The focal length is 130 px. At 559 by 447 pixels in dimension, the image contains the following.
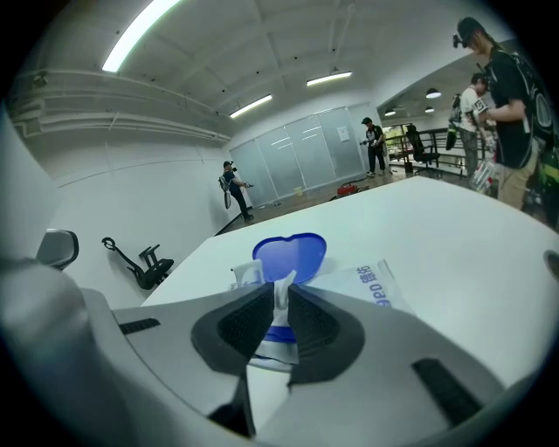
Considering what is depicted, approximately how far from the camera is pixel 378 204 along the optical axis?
0.292m

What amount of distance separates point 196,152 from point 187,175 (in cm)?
91.0

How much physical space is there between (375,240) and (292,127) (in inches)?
183.63

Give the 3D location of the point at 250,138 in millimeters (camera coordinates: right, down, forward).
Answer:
(-1074, -2866, 4035)

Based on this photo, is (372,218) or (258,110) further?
(258,110)

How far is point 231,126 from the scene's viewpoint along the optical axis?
12.864 ft

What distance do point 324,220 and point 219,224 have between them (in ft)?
11.314

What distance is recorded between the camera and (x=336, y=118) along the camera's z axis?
3362mm

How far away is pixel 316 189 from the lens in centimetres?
414.1

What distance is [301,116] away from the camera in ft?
11.549

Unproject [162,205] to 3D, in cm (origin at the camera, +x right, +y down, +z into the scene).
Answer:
(-222.7, -30.1, 197.9)

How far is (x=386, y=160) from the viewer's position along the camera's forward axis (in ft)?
12.141

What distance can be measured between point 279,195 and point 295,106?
118.98 inches

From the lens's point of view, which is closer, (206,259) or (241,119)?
(206,259)

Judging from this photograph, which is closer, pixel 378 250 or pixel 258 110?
pixel 378 250

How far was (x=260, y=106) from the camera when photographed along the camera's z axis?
3.545 meters

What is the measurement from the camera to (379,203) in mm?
294
